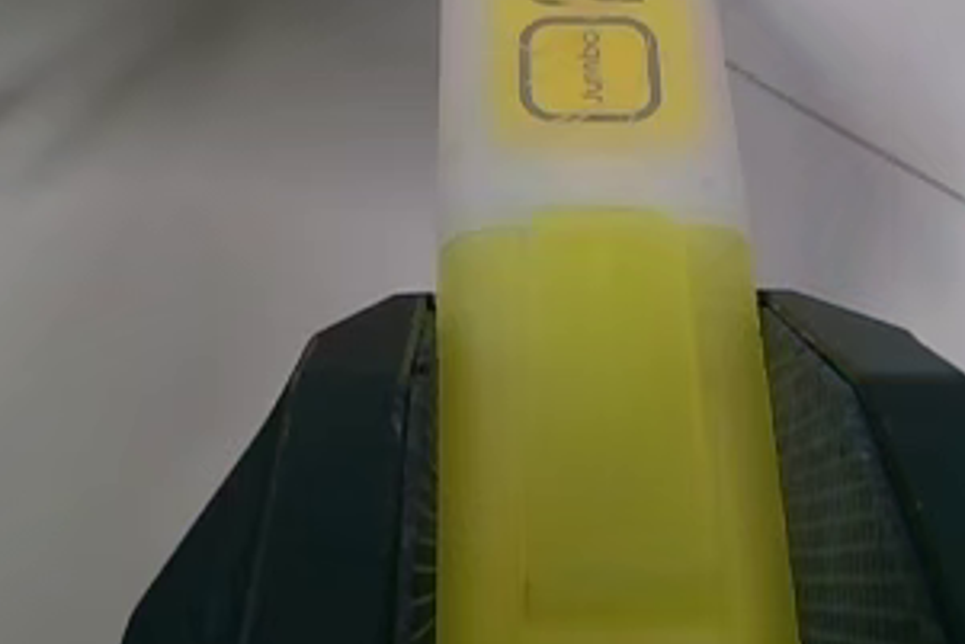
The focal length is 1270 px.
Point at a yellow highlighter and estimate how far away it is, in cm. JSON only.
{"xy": [594, 203], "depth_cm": 10.1}
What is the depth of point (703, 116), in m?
0.107
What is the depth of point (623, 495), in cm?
8.7
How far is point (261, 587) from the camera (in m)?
0.064
